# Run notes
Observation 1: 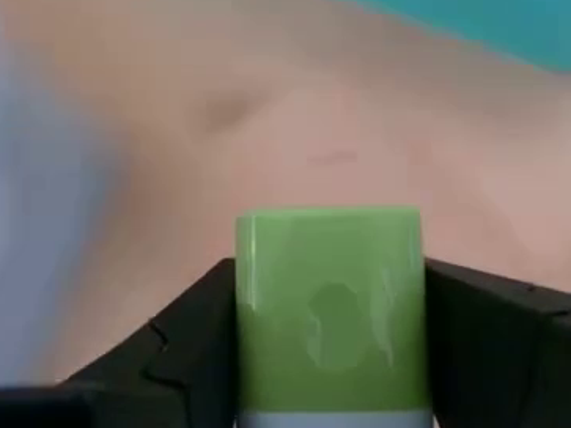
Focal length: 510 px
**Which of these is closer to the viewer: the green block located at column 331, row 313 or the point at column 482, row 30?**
The green block located at column 331, row 313

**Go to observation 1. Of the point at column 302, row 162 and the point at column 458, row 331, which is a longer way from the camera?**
The point at column 302, row 162

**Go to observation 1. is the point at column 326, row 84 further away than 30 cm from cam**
No

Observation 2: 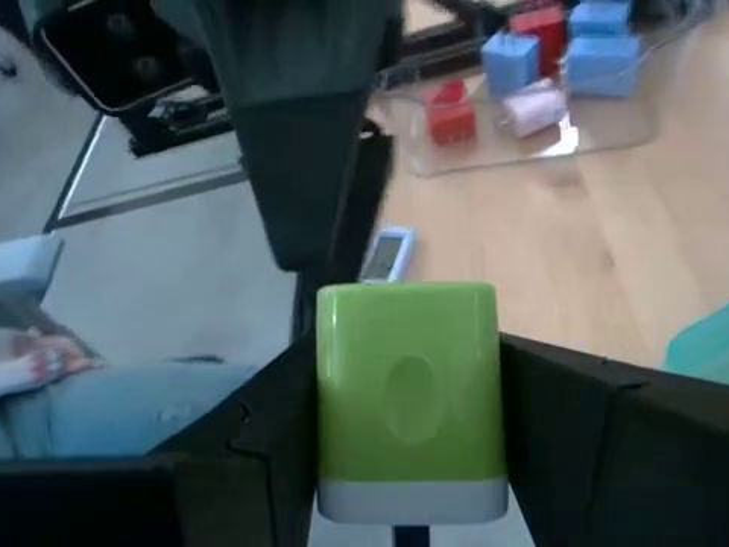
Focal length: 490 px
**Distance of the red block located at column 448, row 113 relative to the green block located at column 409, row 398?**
44.3 cm

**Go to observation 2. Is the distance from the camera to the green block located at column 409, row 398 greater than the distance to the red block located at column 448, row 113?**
No

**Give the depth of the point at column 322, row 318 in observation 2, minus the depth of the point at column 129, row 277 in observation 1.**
-8.4 cm

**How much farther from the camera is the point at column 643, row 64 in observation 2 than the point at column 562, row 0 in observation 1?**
31.7 cm

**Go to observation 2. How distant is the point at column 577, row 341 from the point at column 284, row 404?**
32.4 cm

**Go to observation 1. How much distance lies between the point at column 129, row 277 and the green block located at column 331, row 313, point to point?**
10.7 cm

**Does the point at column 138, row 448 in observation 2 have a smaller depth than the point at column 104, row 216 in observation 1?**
No

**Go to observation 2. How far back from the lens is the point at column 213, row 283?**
163.1 cm

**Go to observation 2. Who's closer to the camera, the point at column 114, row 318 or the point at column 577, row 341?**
The point at column 577, row 341

